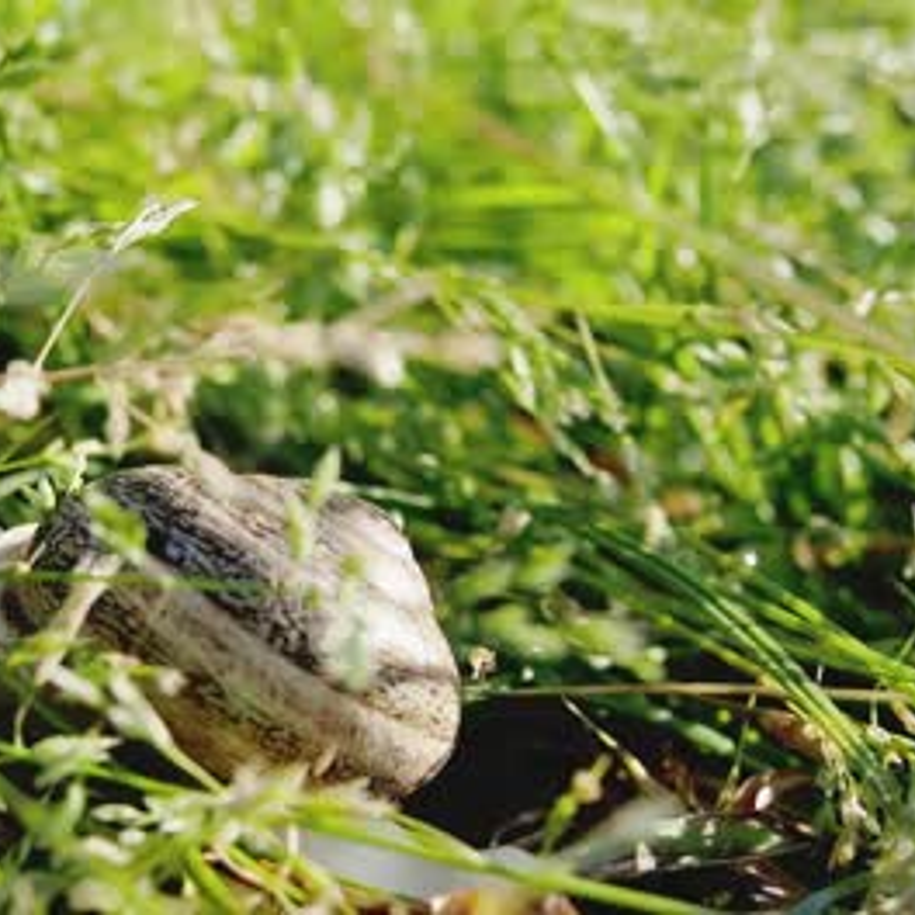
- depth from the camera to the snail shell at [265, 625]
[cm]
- roughly 21.2 cm
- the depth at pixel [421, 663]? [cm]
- roughly 21.6 cm
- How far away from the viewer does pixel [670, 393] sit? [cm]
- roughly 27.3 cm
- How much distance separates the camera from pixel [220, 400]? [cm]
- roughly 28.1 cm
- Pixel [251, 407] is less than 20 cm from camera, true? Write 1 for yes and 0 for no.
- 0
